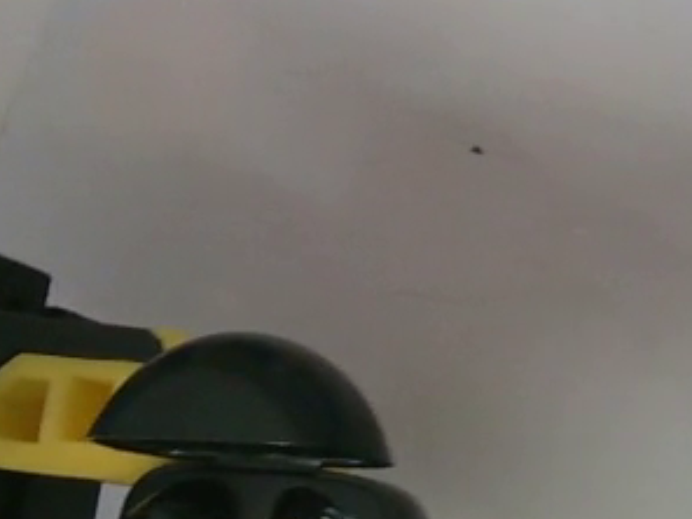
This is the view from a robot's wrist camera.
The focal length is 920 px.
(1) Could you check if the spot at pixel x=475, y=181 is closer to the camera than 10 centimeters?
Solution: Nope
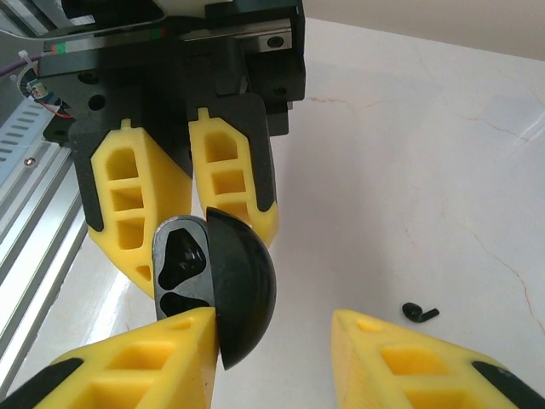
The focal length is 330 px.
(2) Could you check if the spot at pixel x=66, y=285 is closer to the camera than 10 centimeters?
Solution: Nope
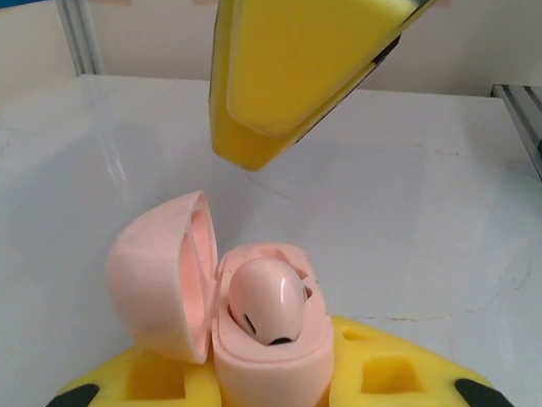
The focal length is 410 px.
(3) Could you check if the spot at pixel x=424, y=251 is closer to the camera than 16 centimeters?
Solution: Nope
